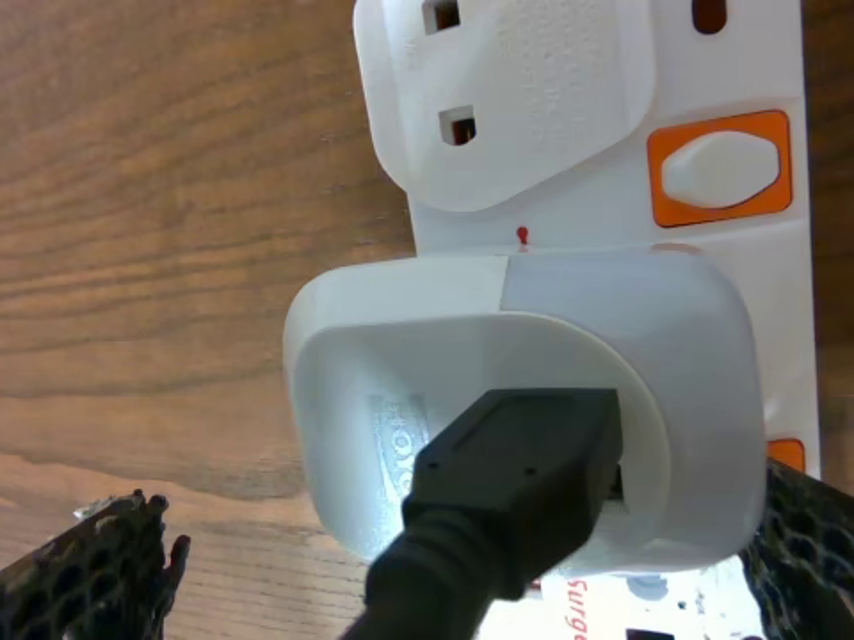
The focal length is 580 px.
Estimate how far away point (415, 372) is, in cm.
7.6
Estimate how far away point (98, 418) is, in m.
0.193
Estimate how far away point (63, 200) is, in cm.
17.6
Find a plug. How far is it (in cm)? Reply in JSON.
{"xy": [511, 80], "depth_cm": 9.0}
